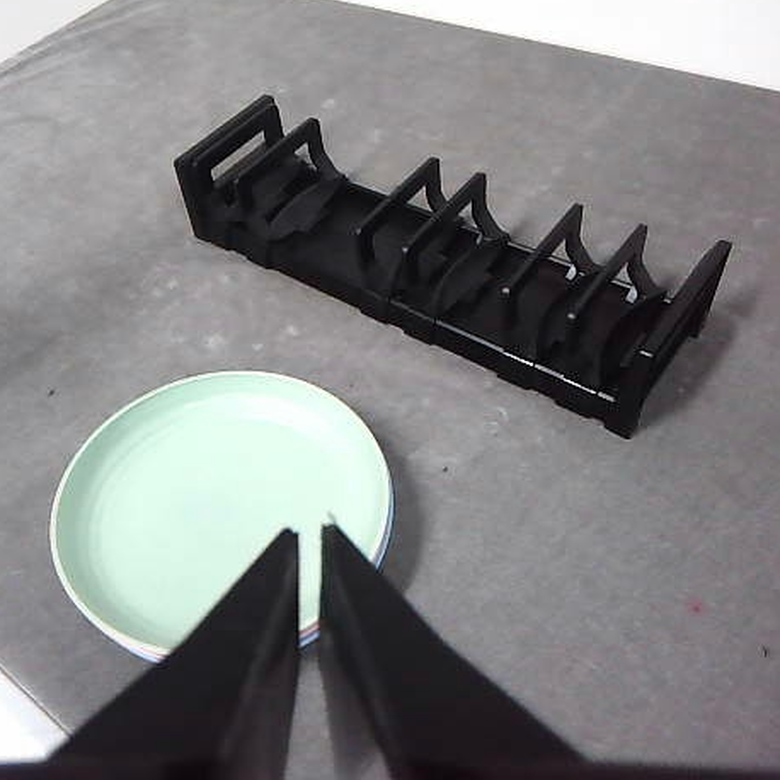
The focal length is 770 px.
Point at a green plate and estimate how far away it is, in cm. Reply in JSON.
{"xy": [218, 460], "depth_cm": 51.2}
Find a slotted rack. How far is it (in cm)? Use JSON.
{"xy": [571, 332], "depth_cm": 47.5}
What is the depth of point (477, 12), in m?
0.864
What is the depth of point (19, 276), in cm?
68.0
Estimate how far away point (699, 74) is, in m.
0.751
